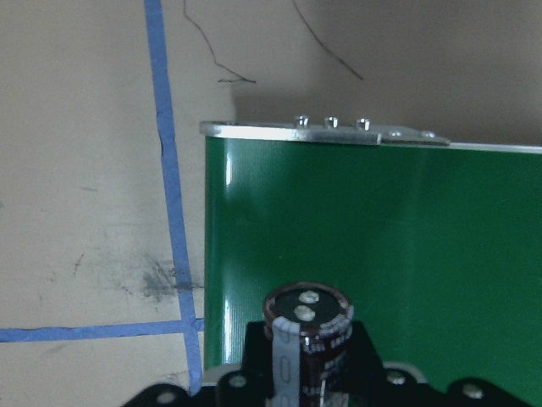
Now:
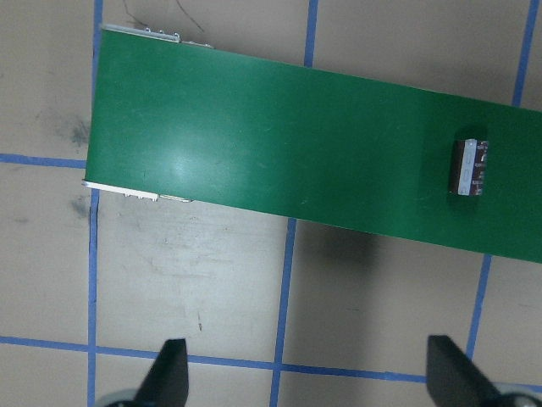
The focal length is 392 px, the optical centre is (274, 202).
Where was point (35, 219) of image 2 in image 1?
out of view
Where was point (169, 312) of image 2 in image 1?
out of view
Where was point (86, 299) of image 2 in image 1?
out of view
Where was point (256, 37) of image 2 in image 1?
[459, 79]
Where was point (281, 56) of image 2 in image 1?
[504, 107]
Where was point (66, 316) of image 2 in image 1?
out of view
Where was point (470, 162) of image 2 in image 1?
out of view
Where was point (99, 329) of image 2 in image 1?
out of view
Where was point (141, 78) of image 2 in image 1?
[302, 221]
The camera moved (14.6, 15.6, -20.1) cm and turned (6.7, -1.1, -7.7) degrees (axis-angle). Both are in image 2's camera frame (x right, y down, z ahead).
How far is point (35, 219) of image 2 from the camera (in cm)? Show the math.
Same point in image 1: out of view, so can't triangulate
Depth ≈ 48.0 cm
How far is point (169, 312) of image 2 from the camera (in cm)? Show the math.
Same point in image 1: out of view, so can't triangulate
Depth ≈ 49.5 cm
